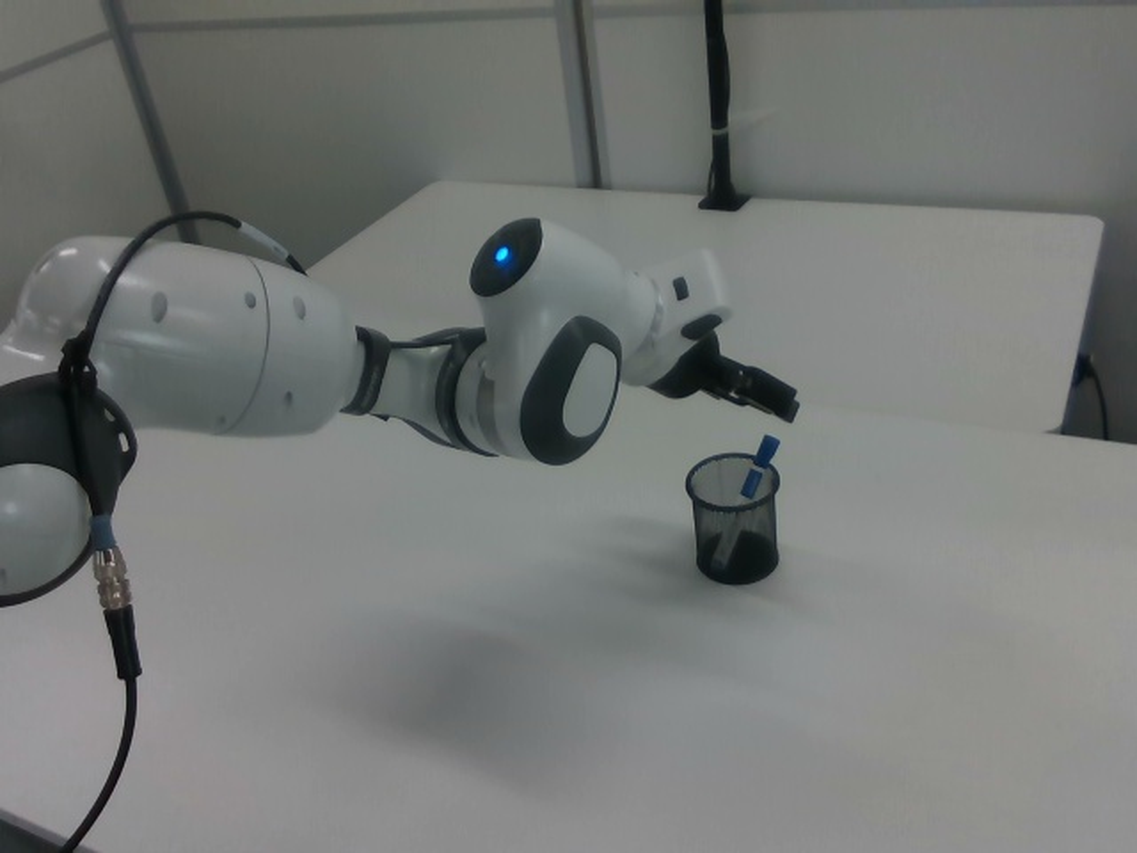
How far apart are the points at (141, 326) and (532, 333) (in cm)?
28.8
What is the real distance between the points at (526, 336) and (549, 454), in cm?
8.8
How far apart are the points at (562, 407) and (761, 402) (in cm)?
22.3
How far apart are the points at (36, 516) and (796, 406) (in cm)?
66.2
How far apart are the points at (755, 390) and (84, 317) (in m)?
0.543
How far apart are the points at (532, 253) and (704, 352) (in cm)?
20.7
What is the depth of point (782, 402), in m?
0.939
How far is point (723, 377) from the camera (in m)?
0.928
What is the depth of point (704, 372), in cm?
91.0
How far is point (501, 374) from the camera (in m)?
0.785
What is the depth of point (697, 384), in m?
0.915
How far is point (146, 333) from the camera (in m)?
0.566
